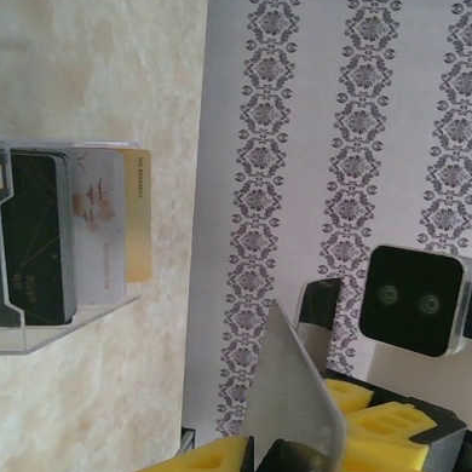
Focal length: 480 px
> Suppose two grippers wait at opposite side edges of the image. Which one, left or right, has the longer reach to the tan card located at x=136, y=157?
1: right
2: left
1
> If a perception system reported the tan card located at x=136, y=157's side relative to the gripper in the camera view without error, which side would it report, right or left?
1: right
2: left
2
